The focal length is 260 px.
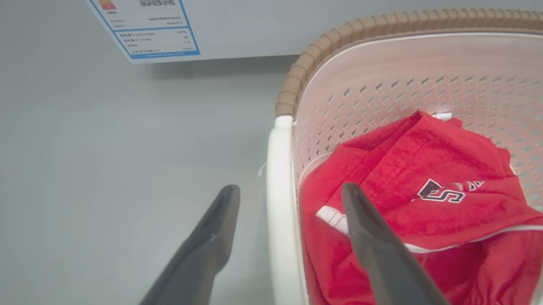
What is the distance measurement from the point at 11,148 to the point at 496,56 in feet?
1.449

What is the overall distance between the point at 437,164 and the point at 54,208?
350 millimetres

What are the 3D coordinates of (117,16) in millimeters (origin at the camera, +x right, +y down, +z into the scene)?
(-124, -111, 224)

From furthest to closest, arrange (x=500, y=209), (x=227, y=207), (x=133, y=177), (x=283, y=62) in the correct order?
1. (x=283, y=62)
2. (x=133, y=177)
3. (x=500, y=209)
4. (x=227, y=207)

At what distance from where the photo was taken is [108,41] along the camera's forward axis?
0.327m

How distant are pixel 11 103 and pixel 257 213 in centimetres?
30.0

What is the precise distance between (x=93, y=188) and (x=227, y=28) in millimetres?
204

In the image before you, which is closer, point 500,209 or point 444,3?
point 500,209

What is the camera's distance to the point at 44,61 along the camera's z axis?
31.8 cm

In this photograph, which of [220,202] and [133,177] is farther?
[133,177]

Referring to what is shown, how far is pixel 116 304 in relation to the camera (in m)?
0.230

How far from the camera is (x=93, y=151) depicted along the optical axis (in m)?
0.280

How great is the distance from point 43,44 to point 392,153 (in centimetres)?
40.9

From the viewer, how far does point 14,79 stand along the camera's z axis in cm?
31.1

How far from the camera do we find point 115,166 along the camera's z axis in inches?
10.81

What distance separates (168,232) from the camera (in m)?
0.252

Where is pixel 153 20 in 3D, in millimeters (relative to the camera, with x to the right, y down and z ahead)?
(-98, -110, 229)

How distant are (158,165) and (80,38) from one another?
0.196m

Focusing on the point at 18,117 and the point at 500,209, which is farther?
the point at 18,117

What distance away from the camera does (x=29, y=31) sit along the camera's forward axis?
1.096 ft

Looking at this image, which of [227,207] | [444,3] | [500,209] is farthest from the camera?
[444,3]

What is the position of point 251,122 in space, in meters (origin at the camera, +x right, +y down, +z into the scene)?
(-0.022, -0.033, 0.292)

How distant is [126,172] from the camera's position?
27.2cm
